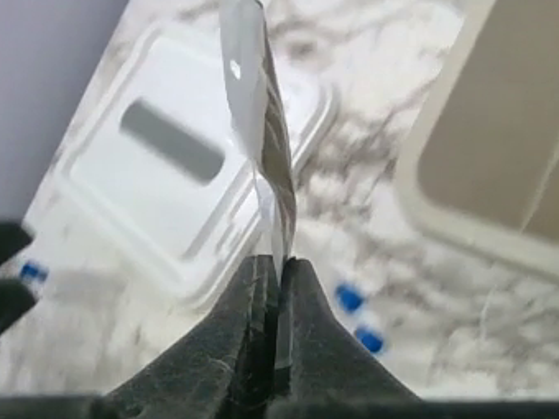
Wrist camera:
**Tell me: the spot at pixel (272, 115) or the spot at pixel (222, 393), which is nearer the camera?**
The spot at pixel (222, 393).

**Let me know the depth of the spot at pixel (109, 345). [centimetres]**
60.7 cm.

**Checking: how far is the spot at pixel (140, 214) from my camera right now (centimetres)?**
63.0 cm.

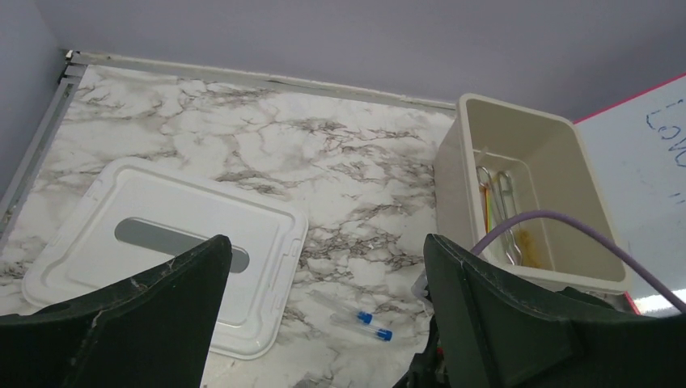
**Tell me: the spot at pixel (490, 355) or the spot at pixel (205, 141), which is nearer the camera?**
The spot at pixel (490, 355).

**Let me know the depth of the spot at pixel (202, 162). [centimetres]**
53.1 cm.

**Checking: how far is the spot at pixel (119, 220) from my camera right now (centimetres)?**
44.5 cm.

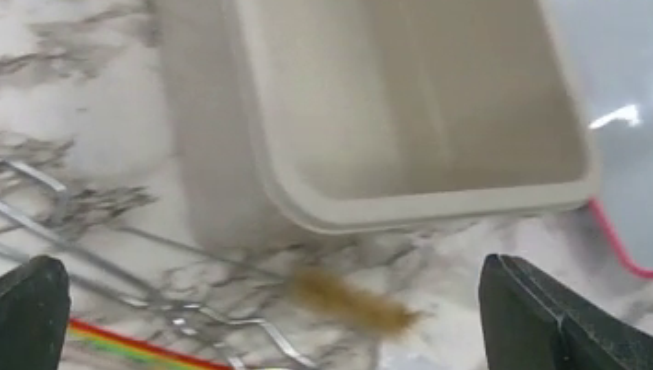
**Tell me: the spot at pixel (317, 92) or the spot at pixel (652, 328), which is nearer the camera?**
The spot at pixel (317, 92).

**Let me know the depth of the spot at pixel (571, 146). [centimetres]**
45.5 cm.

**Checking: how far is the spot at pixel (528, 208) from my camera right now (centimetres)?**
40.9 cm.

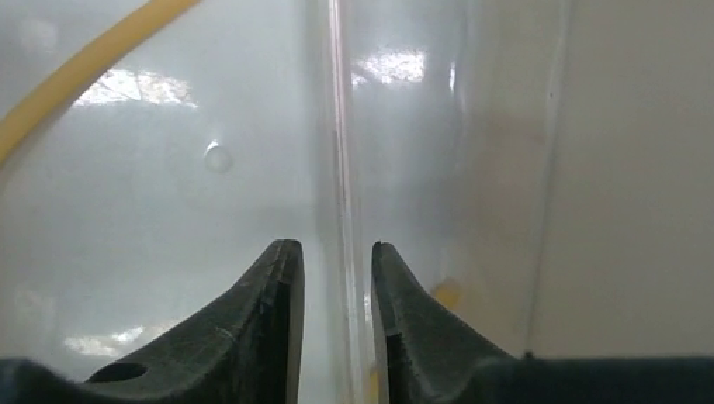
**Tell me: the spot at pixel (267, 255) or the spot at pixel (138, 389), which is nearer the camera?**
The spot at pixel (138, 389).

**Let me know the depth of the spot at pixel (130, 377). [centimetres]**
7.1 cm.

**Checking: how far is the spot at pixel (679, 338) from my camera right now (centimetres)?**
11.7 cm.

